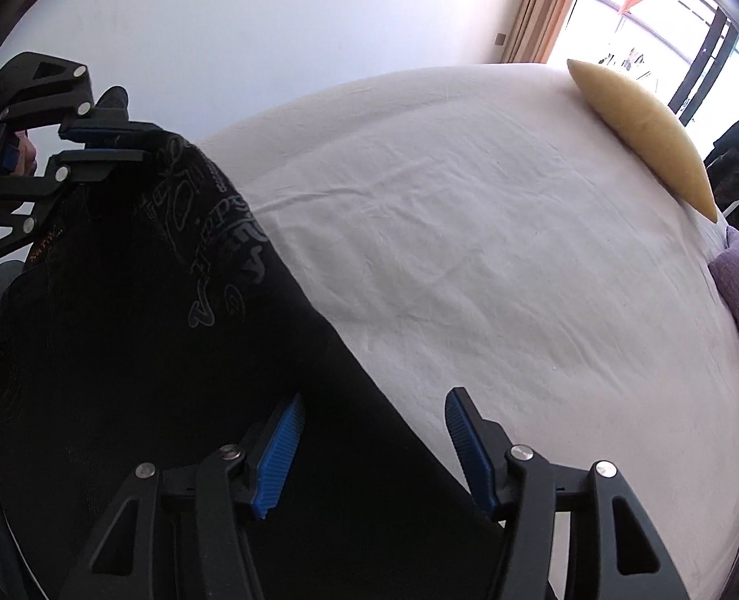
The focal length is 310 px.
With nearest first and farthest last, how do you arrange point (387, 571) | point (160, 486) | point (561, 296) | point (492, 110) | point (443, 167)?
1. point (160, 486)
2. point (387, 571)
3. point (561, 296)
4. point (443, 167)
5. point (492, 110)

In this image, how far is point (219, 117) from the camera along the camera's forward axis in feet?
2.55

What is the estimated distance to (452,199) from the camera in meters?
0.27

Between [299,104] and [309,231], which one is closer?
[309,231]

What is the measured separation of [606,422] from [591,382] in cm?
3.7

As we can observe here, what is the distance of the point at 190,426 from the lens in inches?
6.34

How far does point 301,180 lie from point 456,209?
0.14 m

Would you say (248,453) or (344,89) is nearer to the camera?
(248,453)

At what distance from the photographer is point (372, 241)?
0.24 m

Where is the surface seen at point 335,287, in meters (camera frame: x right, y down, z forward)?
(-0.024, -0.009, 0.221)

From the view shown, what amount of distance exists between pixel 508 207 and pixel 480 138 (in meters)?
0.12

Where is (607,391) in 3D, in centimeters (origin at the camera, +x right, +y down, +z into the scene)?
(19.3, 7.3, 18.8)

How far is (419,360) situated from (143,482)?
0.577ft

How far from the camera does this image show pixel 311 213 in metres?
0.25

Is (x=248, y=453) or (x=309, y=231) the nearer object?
(x=248, y=453)

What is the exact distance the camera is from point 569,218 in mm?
278

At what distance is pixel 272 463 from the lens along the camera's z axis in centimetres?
7.5

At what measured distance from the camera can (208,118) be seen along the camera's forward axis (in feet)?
2.47

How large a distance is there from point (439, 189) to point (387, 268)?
0.10 meters

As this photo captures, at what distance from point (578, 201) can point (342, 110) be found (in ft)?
1.00

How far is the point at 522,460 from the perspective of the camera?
0.222ft

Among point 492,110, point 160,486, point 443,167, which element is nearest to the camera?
point 160,486

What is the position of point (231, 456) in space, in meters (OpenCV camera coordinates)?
(-0.038, 0.043, 0.071)
